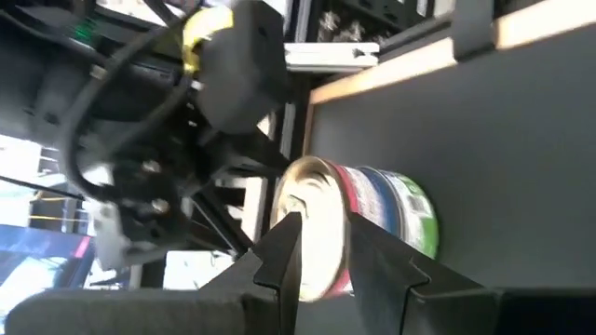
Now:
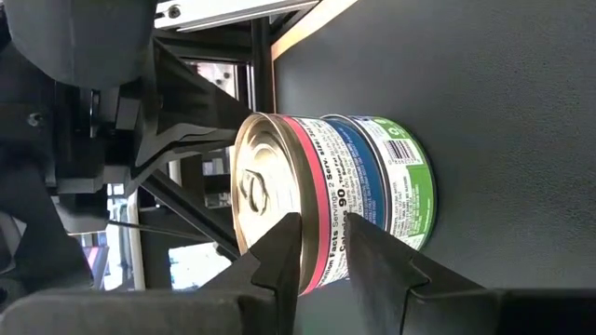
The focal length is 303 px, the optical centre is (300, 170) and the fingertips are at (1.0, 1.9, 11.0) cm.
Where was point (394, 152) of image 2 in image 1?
[412, 204]
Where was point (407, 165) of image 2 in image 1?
[420, 216]
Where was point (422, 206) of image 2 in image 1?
[427, 248]
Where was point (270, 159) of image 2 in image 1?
[314, 191]
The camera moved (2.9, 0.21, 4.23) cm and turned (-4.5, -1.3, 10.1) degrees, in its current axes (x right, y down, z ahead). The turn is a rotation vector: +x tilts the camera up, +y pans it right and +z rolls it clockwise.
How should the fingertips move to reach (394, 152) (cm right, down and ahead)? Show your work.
Match in image 1: (412, 204)
Lens distortion: small
Corrected for the turn = (412, 204) rotated by (4.5, 1.3, -10.1) degrees = (422, 160)
Disparity in x = 422 - 394 = 28 px
Pixels from centre = 422 - 300 = 122 px
Depth = (focal length · move right - pixels from centre · move ahead) / disparity = (303 · 2.9 - 122 · 4.23) / 28 = (878.7 - 516.06) / 28 = 362.64 / 28 = 13.0 cm
Right of the camera = (x - centre x) · depth / focal length = (394 - 300) · 13.0 / 303 = 4.0 cm
Down from the camera = (y - centre y) · depth / focal length = (152 - 170) · 13.0 / 303 = -0.8 cm
Offset = (right, down, depth) - fingertips = (4.0, -0.8, 13.0) - (1.0, 1.9, 11.0) = (3.0, -2.7, 2.0) cm
Between the fingers? no
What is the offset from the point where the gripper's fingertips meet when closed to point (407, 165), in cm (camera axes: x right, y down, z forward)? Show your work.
Match in image 1: (420, 216)
Lens distortion: small
Corrected for the turn = (420, 216) rotated by (4.5, 1.3, -10.1) degrees = (431, 170)
Disparity in x = 431 - 407 = 24 px
Pixels from centre = 431 - 300 = 131 px
Depth = (focal length · move right - pixels from centre · move ahead) / disparity = (303 · 2.9 - 131 · 4.23) / 24 = (878.7 - 554.13) / 24 = 324.57 / 24 = 13.5 cm
Right of the camera = (x - centre x) · depth / focal length = (407 - 300) · 13.5 / 303 = 4.8 cm
Down from the camera = (y - centre y) · depth / focal length = (165 - 170) · 13.5 / 303 = -0.2 cm
Offset = (right, down, depth) - fingertips = (4.8, -0.2, 13.5) - (1.0, 1.9, 11.0) = (3.8, -2.1, 2.5) cm
Between the fingers? no
